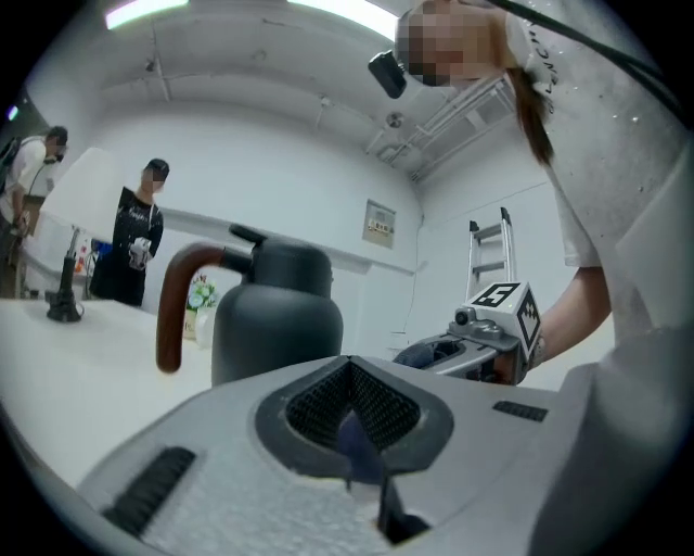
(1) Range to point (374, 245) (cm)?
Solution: 199.1 centimetres
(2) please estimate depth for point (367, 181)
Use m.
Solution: 2.019 metres
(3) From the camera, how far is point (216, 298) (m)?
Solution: 0.417 metres
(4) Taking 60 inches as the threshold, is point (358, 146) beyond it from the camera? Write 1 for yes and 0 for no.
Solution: 1
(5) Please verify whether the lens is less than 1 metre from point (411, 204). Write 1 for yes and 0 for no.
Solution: 0
